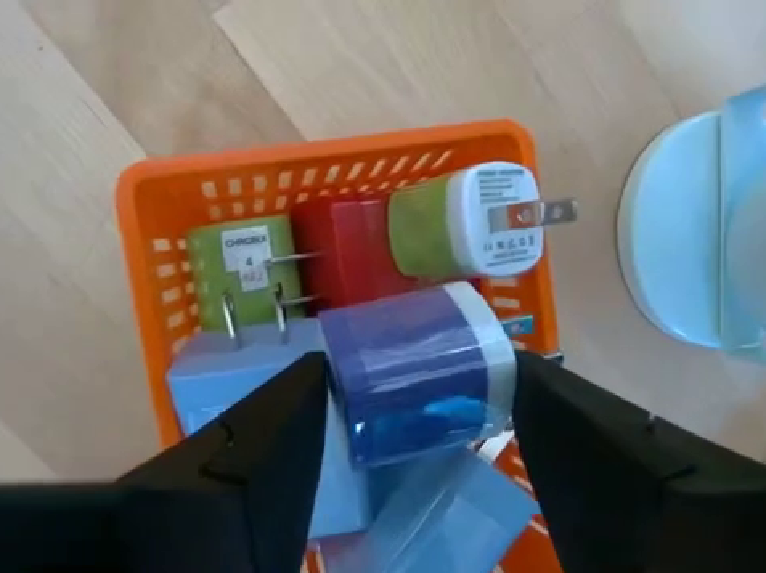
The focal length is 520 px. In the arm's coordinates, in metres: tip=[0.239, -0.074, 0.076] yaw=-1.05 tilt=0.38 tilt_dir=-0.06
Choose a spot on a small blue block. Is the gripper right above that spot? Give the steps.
Small blue block: pixel (416, 386)
Where the gripper would land: (426, 374)
Offset right in the image ≈ -0.005 m
Offset up in the image ≈ 0.001 m
Image right, in the arm's axes = (cos(yaw), sin(yaw)) = (cos(-1.05), sin(-1.05)) = (0.498, -0.867)
Image up, in the arm's axes = (-sin(yaw), cos(yaw)) = (0.867, 0.498)
Move = offset right × image right + offset up × image up = -0.005 × (0.498, -0.867) + 0.001 × (0.867, 0.498) = (-0.002, 0.005) m
Goal = tip + move = (0.239, -0.074) + (-0.002, 0.005) = (0.237, -0.069) m
Length of the move = √((-0.002)² + 0.005²) = 0.005 m
Lined up (within 0.02 m)? 0.005 < 0.02, so yes
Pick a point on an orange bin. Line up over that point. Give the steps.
Orange bin: pixel (169, 203)
Where the gripper would land: (426, 374)
Offset right in the image ≈ -0.057 m
Offset up in the image ≈ 0.040 m
Image right, in the arm's axes = (cos(yaw), sin(yaw)) = (cos(-1.05), sin(-1.05)) = (0.498, -0.867)
Image up, in the arm's axes = (-sin(yaw), cos(yaw)) = (0.867, 0.498)
Move = offset right × image right + offset up × image up = -0.057 × (0.498, -0.867) + 0.040 × (0.867, 0.498) = (0.006, 0.069) m
Goal = tip + move = (0.239, -0.074) + (0.006, 0.069) = (0.245, -0.005) m
Length of the move = √(0.006² + 0.069²) = 0.069 m
Already lined up (within 0.02 m)? 0.069 ≥ 0.02, so no
